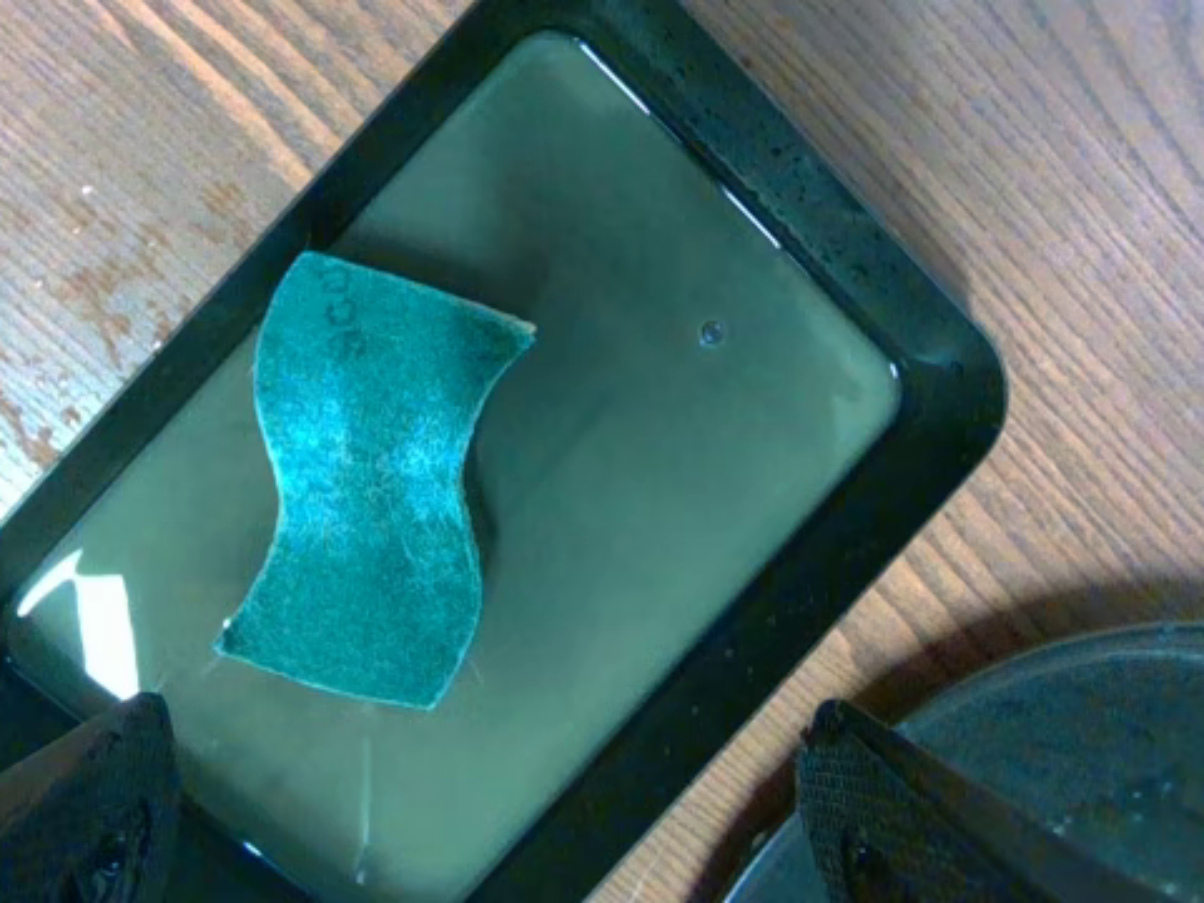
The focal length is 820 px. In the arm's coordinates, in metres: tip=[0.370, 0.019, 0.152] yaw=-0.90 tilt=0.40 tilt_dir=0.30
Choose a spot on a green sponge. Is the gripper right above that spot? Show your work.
Green sponge: pixel (364, 477)
Where the gripper would land: (411, 533)
Gap right in the picture ~ -0.013 m
Gap up in the picture ~ 0.016 m
Picture right, in the arm's axes = (cos(yaw), sin(yaw)) = (cos(-0.90), sin(-0.90)) = (0.622, -0.783)
Picture up, in the arm's axes = (-sin(yaw), cos(yaw)) = (0.783, 0.622)
Move = gap right * picture right + gap up * picture up = -0.013 * (0.622, -0.783) + 0.016 * (0.783, 0.622) = (0.004, 0.020) m
Goal = tip + move = (0.370, 0.019) + (0.004, 0.020) = (0.374, 0.039) m
Length of the move = sqrt(0.004**2 + 0.020**2) = 0.02040 m
Lined up (within 0.02 m)? 0.02040 >= 0.02, so no
